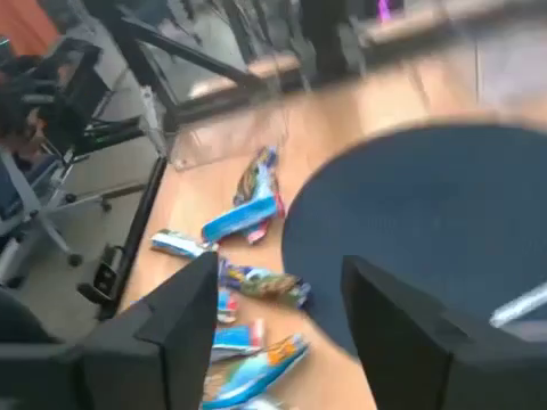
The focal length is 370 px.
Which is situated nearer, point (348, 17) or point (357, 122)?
point (357, 122)

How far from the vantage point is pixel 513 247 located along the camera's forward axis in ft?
1.285

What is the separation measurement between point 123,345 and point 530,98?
61.7cm

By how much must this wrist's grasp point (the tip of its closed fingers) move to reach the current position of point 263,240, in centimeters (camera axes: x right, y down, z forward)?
(-1.7, 3.1, 39.6)

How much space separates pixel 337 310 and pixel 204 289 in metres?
0.348

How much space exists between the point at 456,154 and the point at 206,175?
388 mm

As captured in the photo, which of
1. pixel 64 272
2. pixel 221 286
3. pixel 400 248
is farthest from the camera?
pixel 64 272

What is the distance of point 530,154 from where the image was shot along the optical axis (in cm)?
45.9

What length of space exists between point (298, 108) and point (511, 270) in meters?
0.444

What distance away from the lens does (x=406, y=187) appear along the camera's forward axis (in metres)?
0.487

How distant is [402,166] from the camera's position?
0.511m

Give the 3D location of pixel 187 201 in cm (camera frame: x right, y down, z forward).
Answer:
(-14.7, -0.7, 61.7)

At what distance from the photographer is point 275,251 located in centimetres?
48.7

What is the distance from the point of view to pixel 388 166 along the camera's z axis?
0.519m

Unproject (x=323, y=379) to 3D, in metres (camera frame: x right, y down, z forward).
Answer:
(0.048, 0.171, 0.361)

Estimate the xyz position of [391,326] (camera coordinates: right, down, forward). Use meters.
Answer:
(0.025, 0.026, 0.079)

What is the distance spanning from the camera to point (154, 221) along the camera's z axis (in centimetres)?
61.0

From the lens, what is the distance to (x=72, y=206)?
2203mm

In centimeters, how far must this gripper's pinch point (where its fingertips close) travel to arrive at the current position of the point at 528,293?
34.8

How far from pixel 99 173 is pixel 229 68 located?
2.042 metres

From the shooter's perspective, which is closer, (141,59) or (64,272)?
(141,59)

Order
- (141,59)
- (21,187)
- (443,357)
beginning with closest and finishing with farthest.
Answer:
1. (443,357)
2. (141,59)
3. (21,187)

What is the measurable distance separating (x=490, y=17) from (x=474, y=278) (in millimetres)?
516

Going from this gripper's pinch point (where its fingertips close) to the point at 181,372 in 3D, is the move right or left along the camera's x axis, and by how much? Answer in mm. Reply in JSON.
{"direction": "left", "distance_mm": 19}

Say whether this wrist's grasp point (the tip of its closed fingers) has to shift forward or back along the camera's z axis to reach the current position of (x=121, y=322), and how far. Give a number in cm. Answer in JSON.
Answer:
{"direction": "back", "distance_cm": 5.1}

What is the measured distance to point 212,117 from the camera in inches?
29.96

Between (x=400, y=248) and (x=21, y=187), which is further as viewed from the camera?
(x=21, y=187)
